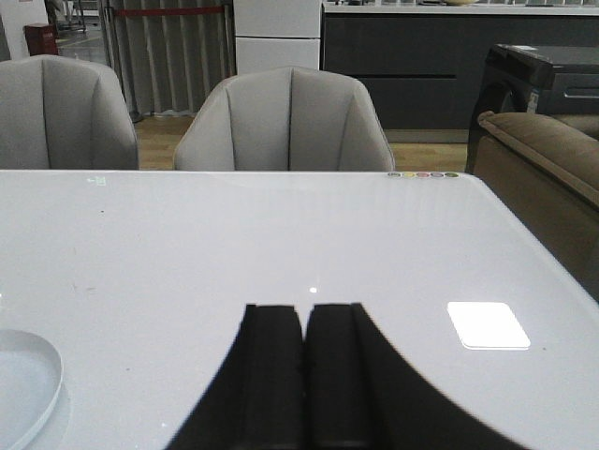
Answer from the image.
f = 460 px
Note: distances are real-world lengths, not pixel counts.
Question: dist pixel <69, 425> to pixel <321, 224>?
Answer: roughly 0.436m

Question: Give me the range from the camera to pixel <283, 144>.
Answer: roughly 1.085m

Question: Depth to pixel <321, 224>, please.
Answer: roughly 0.726m

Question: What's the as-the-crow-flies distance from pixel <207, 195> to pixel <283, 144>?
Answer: roughly 0.323m

